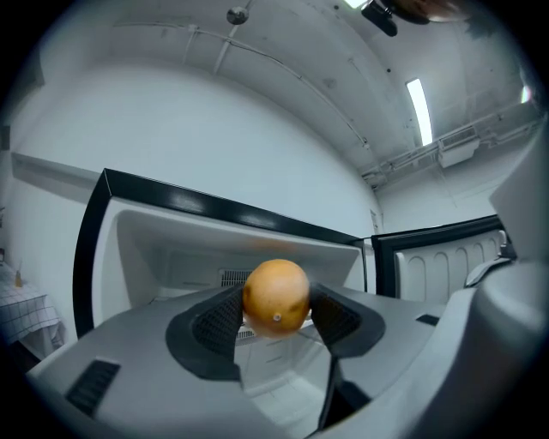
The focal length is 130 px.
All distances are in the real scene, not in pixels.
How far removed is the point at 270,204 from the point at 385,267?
91.8cm

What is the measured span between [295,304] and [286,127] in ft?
6.270

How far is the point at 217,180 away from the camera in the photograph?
2.756ft

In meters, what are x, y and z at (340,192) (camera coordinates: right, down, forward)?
(1.015, -0.405, 1.821)

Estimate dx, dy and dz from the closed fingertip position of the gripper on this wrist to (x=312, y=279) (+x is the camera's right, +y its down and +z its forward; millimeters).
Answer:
(100, 115, 226)

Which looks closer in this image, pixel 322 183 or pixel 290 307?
pixel 290 307

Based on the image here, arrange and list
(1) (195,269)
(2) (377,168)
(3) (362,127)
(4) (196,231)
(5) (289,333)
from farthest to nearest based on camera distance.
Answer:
(2) (377,168) → (3) (362,127) → (1) (195,269) → (4) (196,231) → (5) (289,333)

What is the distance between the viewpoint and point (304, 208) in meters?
1.267

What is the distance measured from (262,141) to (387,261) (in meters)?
1.348

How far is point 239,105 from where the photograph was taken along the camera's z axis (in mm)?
1136

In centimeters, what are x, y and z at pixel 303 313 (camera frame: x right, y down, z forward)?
(2.2, 7.2, 8.5)

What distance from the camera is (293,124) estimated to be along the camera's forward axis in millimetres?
1627

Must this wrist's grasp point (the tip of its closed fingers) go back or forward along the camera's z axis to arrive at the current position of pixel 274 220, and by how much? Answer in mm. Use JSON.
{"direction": "forward", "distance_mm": 25}

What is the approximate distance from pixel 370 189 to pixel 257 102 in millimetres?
3279

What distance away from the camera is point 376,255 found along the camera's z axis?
22.2 centimetres

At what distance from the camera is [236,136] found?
3.325 ft

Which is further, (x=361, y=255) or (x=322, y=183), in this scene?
(x=322, y=183)

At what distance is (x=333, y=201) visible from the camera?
63.64 inches

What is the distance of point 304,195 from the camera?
1322 mm

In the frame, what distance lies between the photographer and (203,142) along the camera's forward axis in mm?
835

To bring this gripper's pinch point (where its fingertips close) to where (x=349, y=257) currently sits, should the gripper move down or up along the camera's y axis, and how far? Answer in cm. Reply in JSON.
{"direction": "down", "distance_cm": 3.4}

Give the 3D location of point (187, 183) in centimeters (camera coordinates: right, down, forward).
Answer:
(-55.2, -23.0, 72.2)

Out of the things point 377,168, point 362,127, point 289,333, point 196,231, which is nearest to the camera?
point 289,333

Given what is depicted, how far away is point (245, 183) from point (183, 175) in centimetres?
44.6

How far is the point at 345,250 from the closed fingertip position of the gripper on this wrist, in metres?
0.178

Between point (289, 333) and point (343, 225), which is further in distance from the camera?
point (343, 225)

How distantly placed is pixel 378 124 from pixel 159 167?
3.183 m
